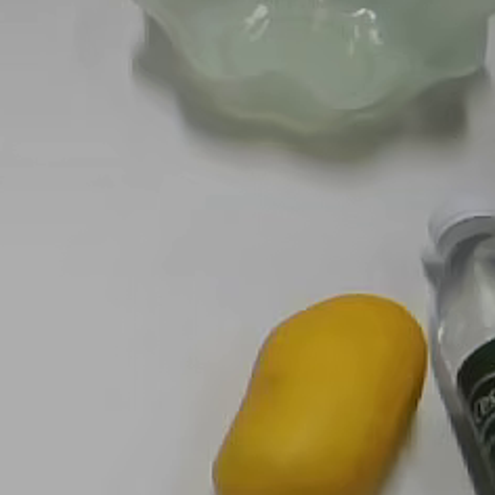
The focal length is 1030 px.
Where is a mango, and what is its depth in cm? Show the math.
Position in the image: (307, 452)
Endpoints: (251, 383), (398, 444)
Size in pixels = √((398 − 251)² + (444 − 383)²) = 159 px
Actual size ≈ 6.0 cm
Distance = focal length × actual size ÷ size in pixels = 1030 × 6.0 ÷ 159 = 38.9 cm
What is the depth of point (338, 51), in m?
0.626
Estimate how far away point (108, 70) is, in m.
0.599
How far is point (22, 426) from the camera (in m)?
0.429
